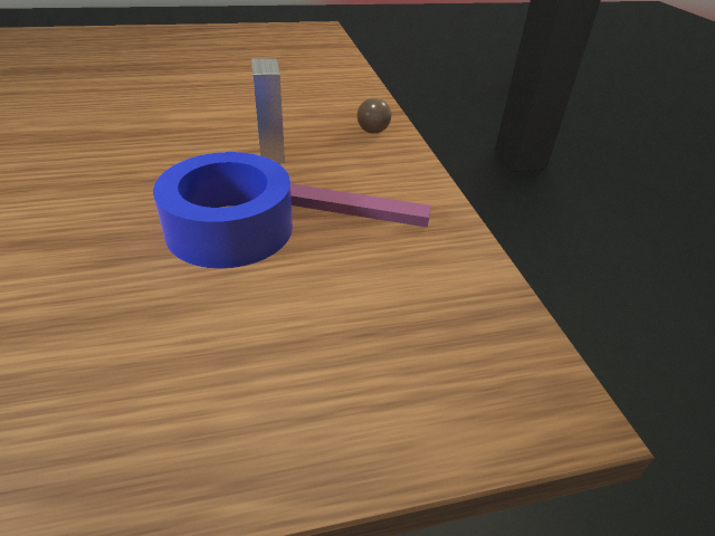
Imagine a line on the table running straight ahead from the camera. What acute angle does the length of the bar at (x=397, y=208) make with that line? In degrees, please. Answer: 79
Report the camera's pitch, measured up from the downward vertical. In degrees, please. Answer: 50
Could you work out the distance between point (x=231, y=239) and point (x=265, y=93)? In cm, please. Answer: 19
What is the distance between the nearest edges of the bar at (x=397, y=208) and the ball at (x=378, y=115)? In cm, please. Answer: 15
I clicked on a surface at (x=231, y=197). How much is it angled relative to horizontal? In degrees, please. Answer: 90
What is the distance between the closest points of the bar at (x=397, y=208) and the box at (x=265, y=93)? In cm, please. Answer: 6
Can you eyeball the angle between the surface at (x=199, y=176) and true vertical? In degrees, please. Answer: 0
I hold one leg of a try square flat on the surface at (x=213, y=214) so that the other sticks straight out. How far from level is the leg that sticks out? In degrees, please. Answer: 90
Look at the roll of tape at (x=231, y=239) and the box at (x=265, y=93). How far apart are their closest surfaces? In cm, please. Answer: 6
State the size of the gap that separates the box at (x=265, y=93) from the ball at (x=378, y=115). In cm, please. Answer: 10
